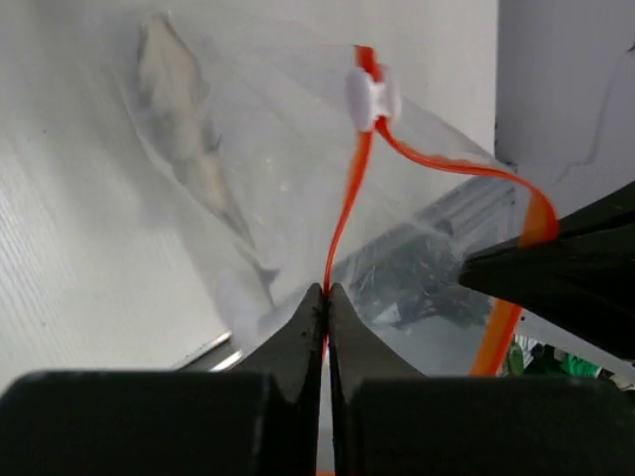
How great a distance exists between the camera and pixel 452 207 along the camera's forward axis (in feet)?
2.27

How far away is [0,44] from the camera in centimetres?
27.9

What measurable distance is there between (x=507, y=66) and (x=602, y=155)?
7.99 inches

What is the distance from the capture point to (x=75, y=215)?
0.34 m

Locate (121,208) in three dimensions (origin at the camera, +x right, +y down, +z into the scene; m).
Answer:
(-0.151, -0.023, 0.358)

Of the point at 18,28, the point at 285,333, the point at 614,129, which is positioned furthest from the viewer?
the point at 614,129

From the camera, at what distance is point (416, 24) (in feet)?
1.71

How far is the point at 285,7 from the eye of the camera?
0.40m

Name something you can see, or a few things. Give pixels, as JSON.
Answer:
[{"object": "zipper", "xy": [351, 205]}, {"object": "white slider", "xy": [369, 94]}]

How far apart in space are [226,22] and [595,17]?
1.731 ft

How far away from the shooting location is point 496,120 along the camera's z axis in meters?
0.79

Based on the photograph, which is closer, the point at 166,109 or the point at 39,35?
the point at 39,35

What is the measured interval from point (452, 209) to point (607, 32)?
0.31 meters

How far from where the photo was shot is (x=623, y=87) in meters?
0.62

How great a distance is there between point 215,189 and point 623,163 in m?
0.61

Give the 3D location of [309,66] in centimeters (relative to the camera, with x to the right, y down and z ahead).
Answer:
(-0.8, -16.3, 43.7)

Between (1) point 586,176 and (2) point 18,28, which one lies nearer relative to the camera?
(2) point 18,28

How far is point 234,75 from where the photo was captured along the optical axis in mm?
390
